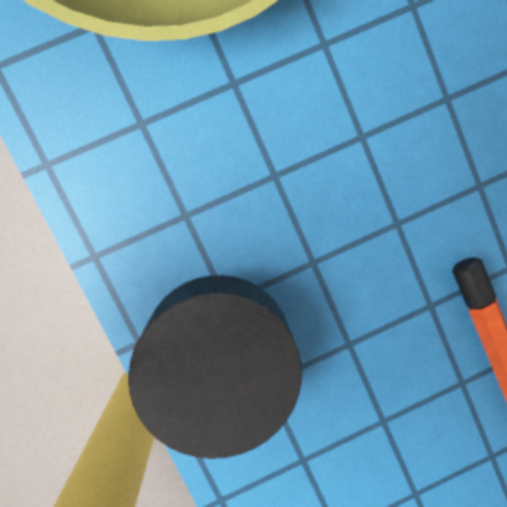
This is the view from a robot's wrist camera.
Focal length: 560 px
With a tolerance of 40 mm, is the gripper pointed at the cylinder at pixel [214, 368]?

Yes

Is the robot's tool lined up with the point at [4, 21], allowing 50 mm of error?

No

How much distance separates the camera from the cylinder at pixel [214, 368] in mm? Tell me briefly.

About 136 mm.

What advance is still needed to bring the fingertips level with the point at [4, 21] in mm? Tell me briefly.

Around 71 mm forward.

